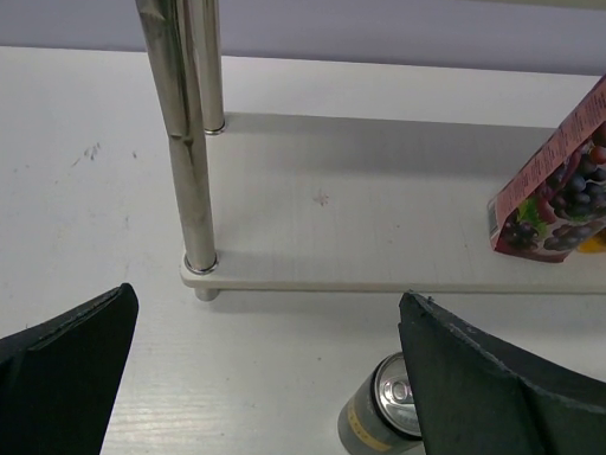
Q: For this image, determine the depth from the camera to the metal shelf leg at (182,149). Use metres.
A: approximately 0.266 m
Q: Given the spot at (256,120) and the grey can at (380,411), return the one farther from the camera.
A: the spot at (256,120)
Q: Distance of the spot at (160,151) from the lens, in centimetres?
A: approximately 54.0 cm
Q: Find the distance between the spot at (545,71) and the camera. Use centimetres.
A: approximately 69.3 cm
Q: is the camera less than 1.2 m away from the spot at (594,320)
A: yes
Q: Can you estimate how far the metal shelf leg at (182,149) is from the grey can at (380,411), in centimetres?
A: approximately 19.8 cm
